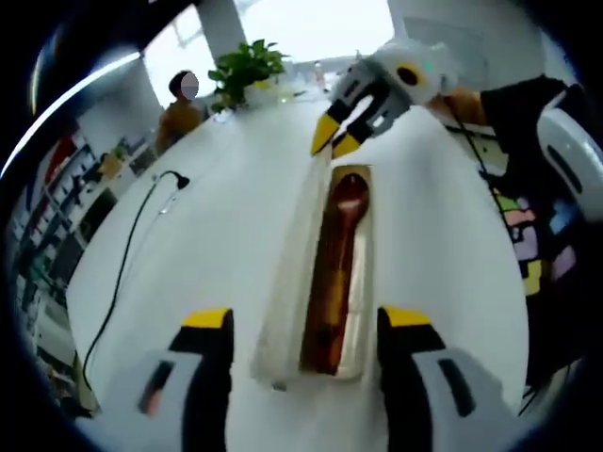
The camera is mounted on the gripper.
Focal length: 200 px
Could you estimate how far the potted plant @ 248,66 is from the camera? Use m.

Roughly 0.658 m from the viewpoint.

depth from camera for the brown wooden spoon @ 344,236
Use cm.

It's about 18.5 cm away.

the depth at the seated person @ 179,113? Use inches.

Looks like 37.0 in.

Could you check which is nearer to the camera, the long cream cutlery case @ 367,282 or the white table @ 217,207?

the long cream cutlery case

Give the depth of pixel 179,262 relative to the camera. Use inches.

The depth is 9.3 in.

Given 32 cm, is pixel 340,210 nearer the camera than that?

Yep

